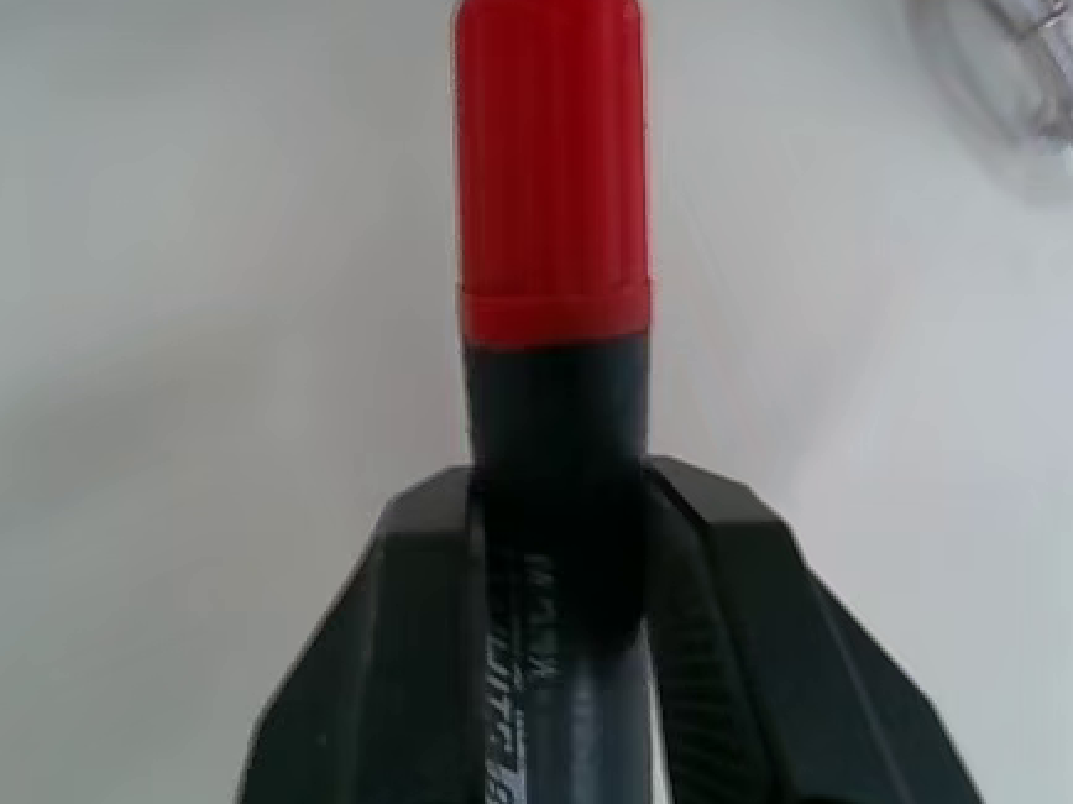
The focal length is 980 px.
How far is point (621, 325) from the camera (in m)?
0.09
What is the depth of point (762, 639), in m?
0.07
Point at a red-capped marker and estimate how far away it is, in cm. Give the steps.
Position in the image: (550, 16)
Edge pixels: (459, 145), (645, 139)
Span in pixels = sqrt((645 - 459)^2 + (145 - 139)^2) = 186 px
True span: about 1.6 cm
Distance = focal length * true span / span in pixels = 980 * 1.6 / 186 = 8.4 cm
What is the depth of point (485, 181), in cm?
8.3
